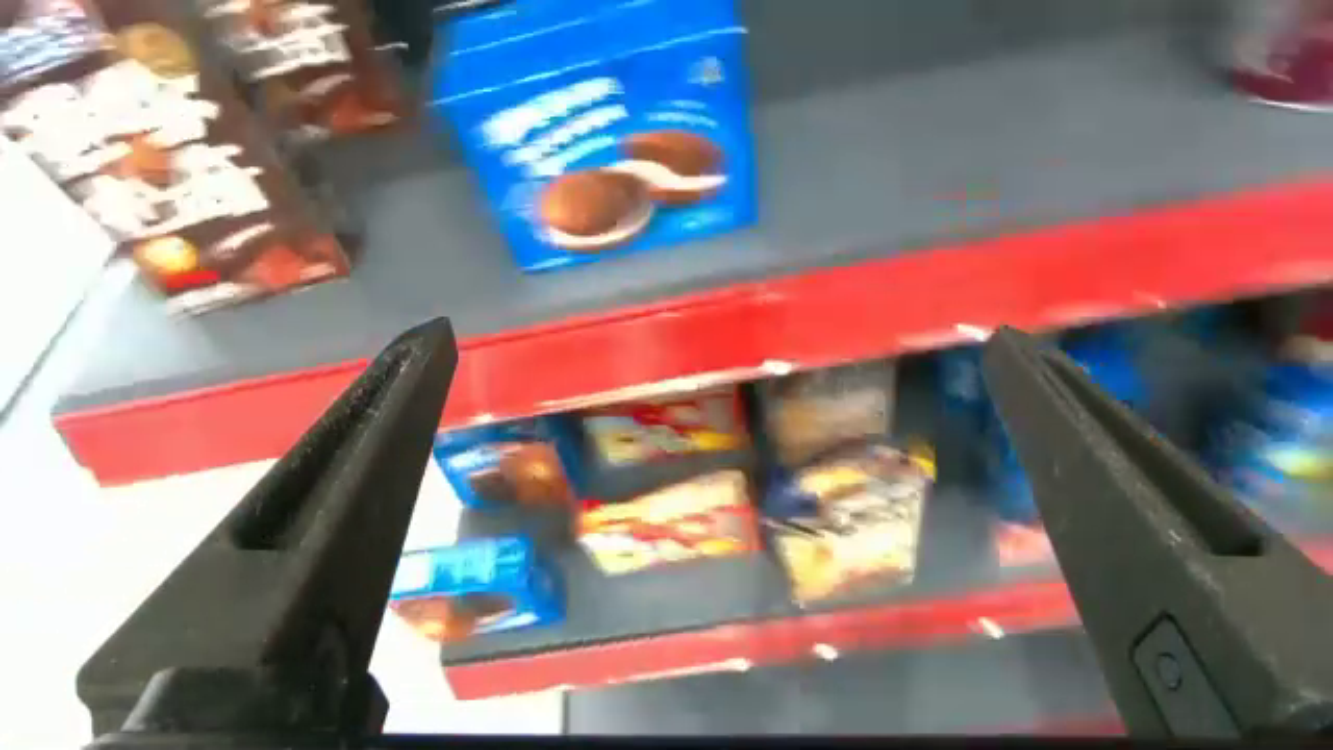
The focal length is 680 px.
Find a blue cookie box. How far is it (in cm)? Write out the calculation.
Position in the image: (632, 63)
Endpoints: (460, 141), (746, 116)
Size in the image = sqrt((746 - 460)**2 + (141 - 116)**2) = 287 px
Actual size ~ 11.0 cm
Depth = focal length * actual size / size in the image = 680 * 11.0 / 287 = 26.1 cm
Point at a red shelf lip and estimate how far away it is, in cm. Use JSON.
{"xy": [1229, 246], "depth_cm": 27.5}
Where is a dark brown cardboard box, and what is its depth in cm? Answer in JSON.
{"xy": [128, 115], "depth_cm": 26.6}
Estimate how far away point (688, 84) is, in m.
0.25
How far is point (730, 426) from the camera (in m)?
0.66
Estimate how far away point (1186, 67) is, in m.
0.32
